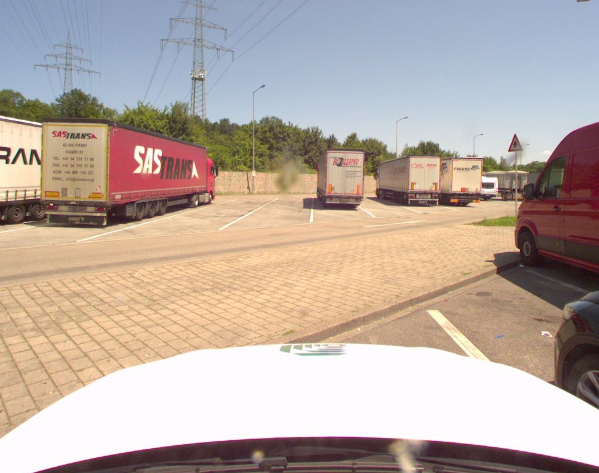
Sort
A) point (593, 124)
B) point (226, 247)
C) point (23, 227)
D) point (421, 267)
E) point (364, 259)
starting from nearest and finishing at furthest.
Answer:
point (593, 124) → point (421, 267) → point (364, 259) → point (226, 247) → point (23, 227)

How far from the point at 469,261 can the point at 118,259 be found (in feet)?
24.1

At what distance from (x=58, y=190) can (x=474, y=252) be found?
564 inches

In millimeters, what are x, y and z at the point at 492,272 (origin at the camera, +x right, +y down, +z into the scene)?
(3462, 623, 7364)

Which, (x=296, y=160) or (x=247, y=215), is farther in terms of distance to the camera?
(x=296, y=160)

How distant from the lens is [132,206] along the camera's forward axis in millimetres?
17371

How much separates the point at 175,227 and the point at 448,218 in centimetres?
1316

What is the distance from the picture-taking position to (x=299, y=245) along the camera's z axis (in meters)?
9.78

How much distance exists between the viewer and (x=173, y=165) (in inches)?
850

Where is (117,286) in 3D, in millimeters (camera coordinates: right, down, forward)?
(-2586, 680, 5951)

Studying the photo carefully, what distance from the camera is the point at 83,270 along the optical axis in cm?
775

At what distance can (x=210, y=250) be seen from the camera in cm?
1005

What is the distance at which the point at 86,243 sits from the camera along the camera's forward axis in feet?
39.9

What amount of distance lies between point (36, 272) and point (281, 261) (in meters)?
4.43

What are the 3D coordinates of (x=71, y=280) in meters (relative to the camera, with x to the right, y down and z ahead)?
(-3.37, 0.63, 6.20)

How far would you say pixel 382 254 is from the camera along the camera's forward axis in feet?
28.9

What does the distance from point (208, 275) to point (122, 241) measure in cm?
699

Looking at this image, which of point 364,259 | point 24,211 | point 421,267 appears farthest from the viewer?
point 24,211

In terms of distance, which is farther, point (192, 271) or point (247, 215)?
point (247, 215)

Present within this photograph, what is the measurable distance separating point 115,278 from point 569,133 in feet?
25.4

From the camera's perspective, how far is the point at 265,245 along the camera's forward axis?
424 inches

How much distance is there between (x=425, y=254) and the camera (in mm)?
8809
